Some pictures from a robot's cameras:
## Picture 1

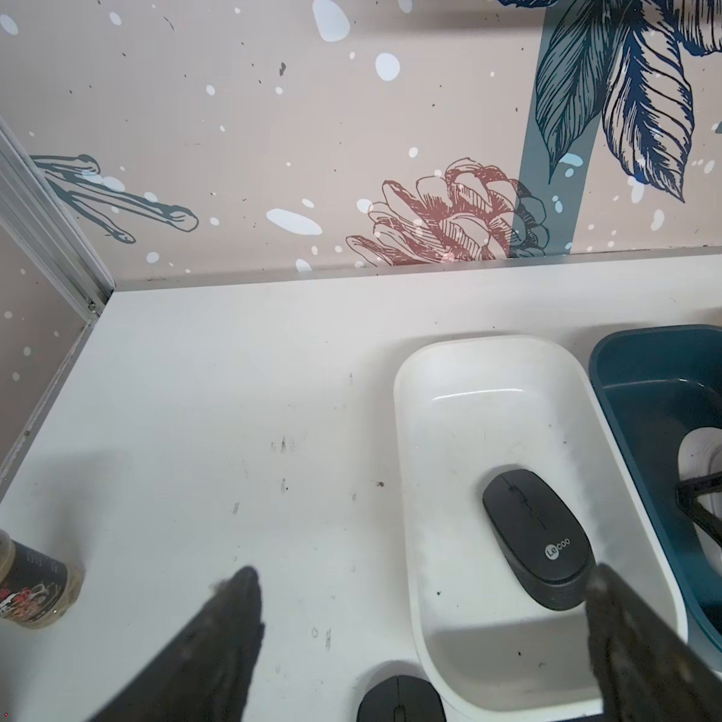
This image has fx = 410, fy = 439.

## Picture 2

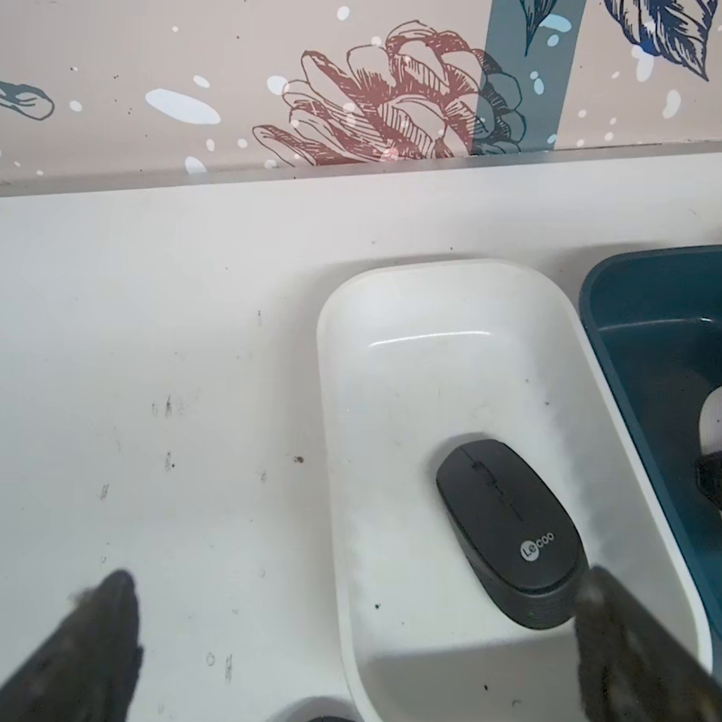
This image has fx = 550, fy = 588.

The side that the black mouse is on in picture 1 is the right.
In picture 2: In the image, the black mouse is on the right.
